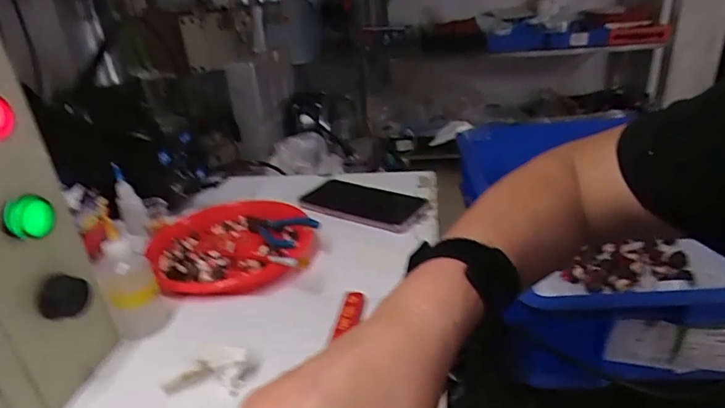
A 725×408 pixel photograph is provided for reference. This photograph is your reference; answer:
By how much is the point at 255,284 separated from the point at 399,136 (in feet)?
8.04

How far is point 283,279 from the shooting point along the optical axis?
481 mm

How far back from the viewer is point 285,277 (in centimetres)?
48.1

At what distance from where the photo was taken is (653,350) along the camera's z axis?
516 millimetres

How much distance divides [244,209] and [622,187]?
0.44m

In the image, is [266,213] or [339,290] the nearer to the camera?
[339,290]

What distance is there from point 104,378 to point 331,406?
0.937ft

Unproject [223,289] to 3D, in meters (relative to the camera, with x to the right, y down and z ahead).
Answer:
(-0.134, 0.081, 0.454)

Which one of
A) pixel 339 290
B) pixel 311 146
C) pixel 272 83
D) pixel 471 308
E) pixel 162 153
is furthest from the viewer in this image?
pixel 272 83

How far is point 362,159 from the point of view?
3.105 feet

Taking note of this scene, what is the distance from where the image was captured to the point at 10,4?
830mm

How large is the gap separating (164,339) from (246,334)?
69mm

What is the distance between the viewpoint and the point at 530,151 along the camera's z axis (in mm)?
1009

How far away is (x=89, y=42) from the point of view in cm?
88.3

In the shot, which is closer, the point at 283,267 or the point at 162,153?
the point at 283,267

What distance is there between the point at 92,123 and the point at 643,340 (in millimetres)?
700

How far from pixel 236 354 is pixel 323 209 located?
28.2 centimetres

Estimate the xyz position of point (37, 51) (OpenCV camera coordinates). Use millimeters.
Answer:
(-610, -287, 890)

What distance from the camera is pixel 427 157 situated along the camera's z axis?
2762 mm

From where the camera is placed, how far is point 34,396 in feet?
1.07

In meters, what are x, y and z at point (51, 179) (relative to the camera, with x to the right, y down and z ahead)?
(-0.217, -0.017, 0.330)

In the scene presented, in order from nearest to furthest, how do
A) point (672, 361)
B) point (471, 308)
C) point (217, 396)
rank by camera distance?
point (471, 308), point (217, 396), point (672, 361)

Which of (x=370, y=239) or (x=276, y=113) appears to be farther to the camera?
(x=276, y=113)
